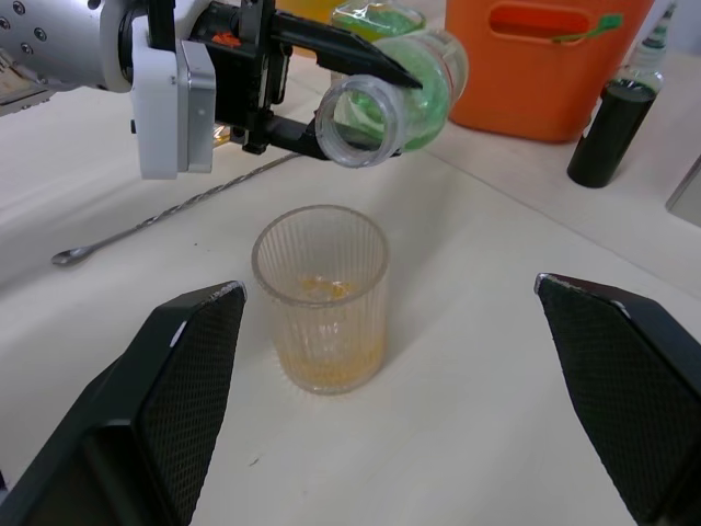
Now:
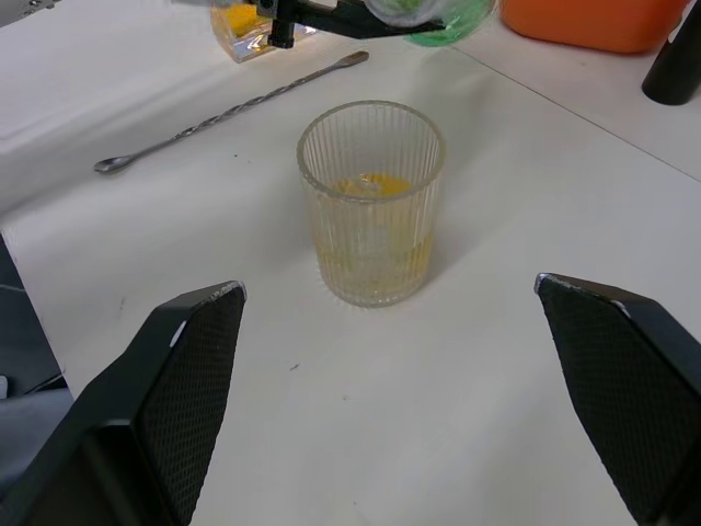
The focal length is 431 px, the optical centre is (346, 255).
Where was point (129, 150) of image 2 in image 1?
[88, 241]
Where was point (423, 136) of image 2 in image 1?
[370, 238]
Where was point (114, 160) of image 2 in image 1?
[72, 252]
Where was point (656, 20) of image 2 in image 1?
[572, 116]
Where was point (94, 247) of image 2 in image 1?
[49, 344]
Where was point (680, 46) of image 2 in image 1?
[593, 141]
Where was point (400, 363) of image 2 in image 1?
[359, 452]
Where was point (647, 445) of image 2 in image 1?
on the gripper
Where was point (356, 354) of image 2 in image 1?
[316, 446]
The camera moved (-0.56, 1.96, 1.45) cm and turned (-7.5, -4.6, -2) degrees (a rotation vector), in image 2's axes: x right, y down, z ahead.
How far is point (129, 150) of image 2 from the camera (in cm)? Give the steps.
In image 1: (88, 241)
Lens distortion: small
With the camera's turn undone = (88, 241) rotated by (7.5, 4.6, 2) degrees = (131, 178)
Disparity in y = 178 - 150 = 28 px
Pixels from centre = 178 - 255 = -77 px
Depth = (focal length × move down - pixels from centre × move ahead) / disparity = (431 × 1.96 - (-77) × 1.45) / 28 = (844.76 - (-111.65)) / 28 = 956.41 / 28 = 34.2 cm
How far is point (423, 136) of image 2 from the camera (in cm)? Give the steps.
In image 1: (370, 238)
Lens distortion: small
With the camera's turn undone = (370, 238) rotated by (7.5, 4.6, 2) degrees = (407, 182)
Disparity in y = 182 - 136 = 46 px
Pixels from centre = 182 - 255 = -73 px
Depth = (focal length × move down - pixels from centre × move ahead) / disparity = (431 × 1.96 - (-73) × 1.45) / 46 = (844.76 - (-105.85)) / 46 = 950.61 / 46 = 20.7 cm
